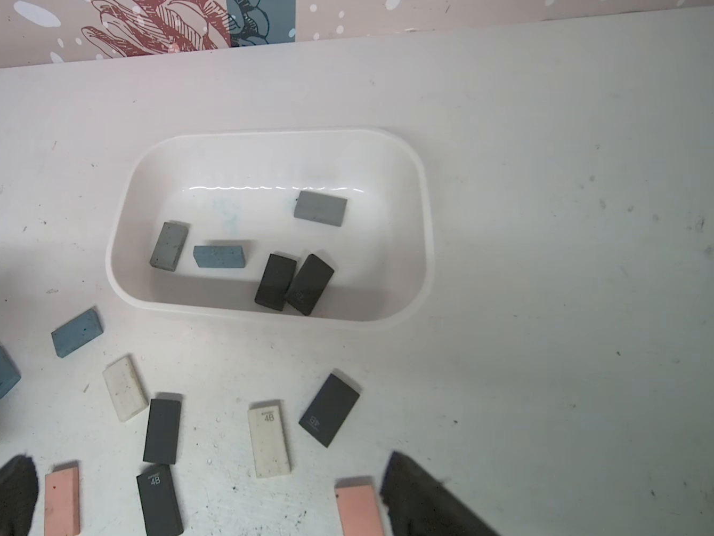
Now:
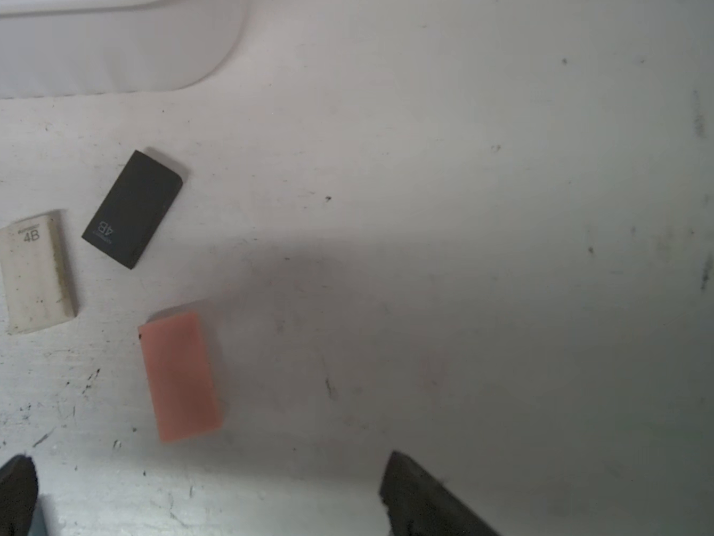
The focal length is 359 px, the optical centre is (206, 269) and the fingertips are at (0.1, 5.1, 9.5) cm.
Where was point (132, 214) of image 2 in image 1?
[330, 414]
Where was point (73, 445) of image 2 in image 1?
out of view
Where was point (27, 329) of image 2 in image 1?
[263, 476]
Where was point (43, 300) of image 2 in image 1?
[276, 460]
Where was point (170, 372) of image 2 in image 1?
[356, 524]
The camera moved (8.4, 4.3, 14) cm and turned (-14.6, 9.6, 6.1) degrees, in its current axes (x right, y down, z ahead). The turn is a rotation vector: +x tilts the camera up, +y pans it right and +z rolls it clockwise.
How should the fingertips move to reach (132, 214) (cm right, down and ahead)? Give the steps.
Same point in image 1: (330, 414)
Lens distortion: small
Without the rotation = (330, 414) rotated by (14.6, -9.6, -6.1) degrees = (269, 302)
Parallax in x = 269 - 132 = 137 px
Pixels from centre = 269 - 206 = 63 px
Depth = (focal length · move right - pixels from centre · move ahead) / parallax = (359 · 8.4 - 63 · 14) / 137 = (3015.6 - 882) / 137 = 2133.6 / 137 = 15.6 cm
Right of the camera ≈ -3.2 cm
Down from the camera ≈ -2.2 cm
Offset = (right, down, depth) - fingertips = (-3.2, -2.2, 15.6) - (0.1, 5.1, 9.5) = (-3.3, -7.3, 6.1) cm
Between the fingers? no
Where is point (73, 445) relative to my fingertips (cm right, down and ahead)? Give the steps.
Same point in image 1: out of view, so can't triangulate
Estimated depth ≈ 15.2 cm
Right of the camera ≈ -5.7 cm
Down from the camera ≈ 6.9 cm
Offset = (right, down, depth) - fingertips = (-5.7, 6.9, 15.2) - (0.1, 5.1, 9.5) = (-5.8, 1.8, 5.7) cm
Between the fingers? no
